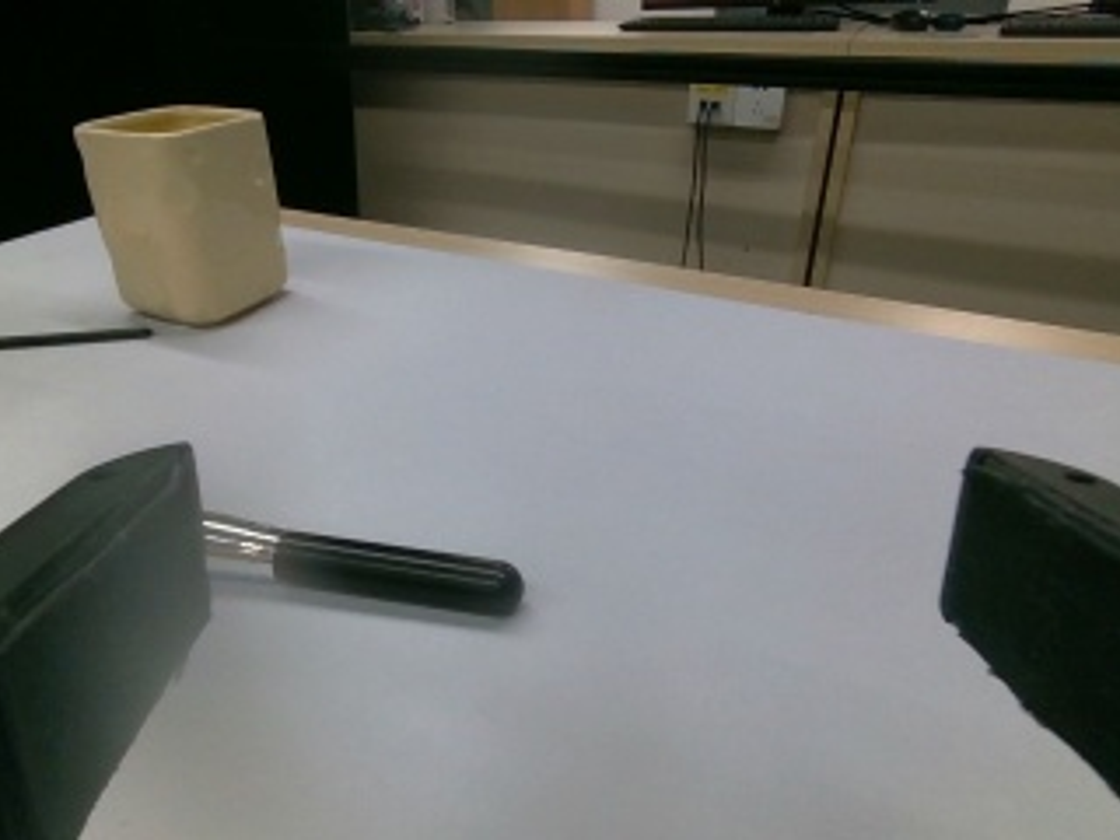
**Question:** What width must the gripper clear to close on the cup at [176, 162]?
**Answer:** Approximately 96 millimeters

